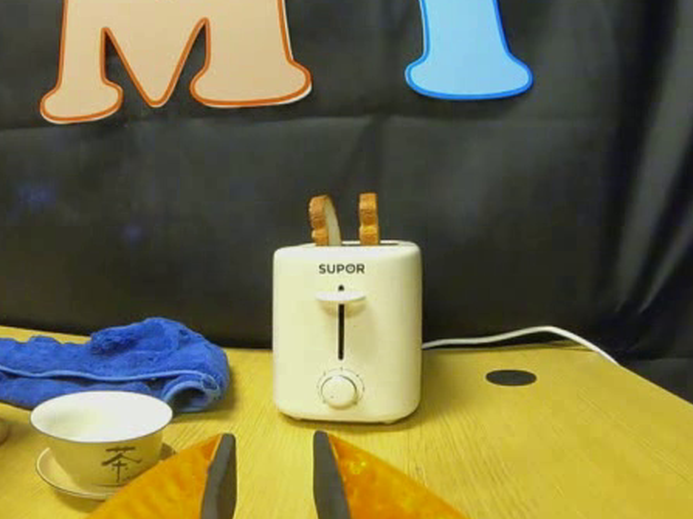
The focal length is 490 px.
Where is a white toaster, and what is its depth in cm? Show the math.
Pixel: (344, 285)
Edge pixels: (273, 331), (420, 331)
Size in pixels = 420 - 273 = 147 px
Actual size ~ 12.3 cm
Depth = focal length * actual size / size in pixels = 490 * 12.3 / 147 = 41.0 cm
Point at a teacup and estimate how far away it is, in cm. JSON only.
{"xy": [96, 425], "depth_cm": 29.0}
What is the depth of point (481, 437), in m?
0.342
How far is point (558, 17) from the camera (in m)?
0.532
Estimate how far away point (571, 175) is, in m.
0.546
